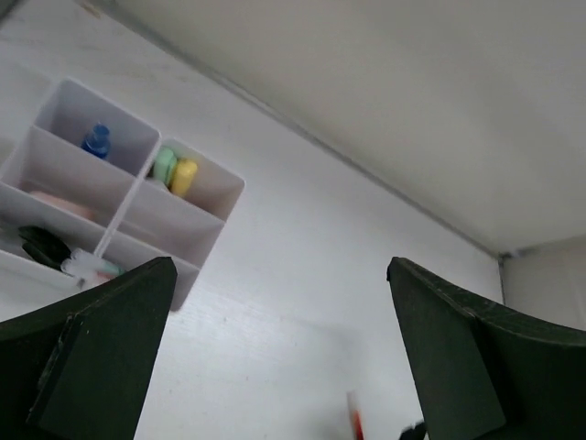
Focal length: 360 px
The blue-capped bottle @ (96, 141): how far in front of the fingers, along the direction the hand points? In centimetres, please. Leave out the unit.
18.2
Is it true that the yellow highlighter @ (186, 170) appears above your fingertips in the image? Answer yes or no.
yes
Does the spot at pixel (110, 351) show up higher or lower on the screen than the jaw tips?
lower
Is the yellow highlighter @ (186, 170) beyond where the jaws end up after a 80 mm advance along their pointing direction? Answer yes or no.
yes
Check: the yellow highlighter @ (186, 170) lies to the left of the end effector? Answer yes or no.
yes
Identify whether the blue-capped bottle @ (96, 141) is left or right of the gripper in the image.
left
